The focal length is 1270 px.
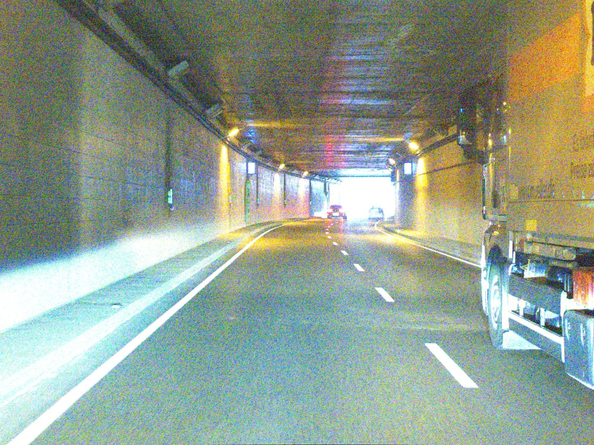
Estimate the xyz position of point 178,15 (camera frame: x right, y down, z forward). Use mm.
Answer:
(-1973, -3429, 21223)

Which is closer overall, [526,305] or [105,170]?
[526,305]

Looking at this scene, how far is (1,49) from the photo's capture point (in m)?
12.0

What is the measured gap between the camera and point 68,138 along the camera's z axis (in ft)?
50.3

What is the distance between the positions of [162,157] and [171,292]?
5.79 metres

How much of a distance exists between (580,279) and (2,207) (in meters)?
5.39

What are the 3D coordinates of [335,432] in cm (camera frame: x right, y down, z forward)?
(25, 138, 842)

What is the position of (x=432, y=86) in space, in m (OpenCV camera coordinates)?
(3.66, -3.65, 34.38)

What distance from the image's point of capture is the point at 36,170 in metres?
13.5

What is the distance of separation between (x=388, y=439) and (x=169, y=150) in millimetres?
18491

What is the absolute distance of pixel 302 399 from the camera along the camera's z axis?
9.75 metres

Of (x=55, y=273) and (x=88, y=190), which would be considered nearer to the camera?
(x=55, y=273)

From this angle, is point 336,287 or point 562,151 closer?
point 562,151

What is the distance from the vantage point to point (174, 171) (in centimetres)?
2718

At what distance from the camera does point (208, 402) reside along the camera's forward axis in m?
9.53

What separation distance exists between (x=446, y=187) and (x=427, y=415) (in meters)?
47.5

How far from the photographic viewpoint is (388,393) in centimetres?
1014

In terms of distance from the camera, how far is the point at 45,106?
14.0 metres

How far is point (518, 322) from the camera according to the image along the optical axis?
12.4 m

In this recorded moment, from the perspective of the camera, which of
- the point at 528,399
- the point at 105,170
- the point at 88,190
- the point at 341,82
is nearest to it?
the point at 528,399

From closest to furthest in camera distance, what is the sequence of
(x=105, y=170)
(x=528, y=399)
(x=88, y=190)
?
1. (x=528, y=399)
2. (x=88, y=190)
3. (x=105, y=170)

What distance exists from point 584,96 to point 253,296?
1121 cm

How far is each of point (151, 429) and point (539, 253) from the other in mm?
4342
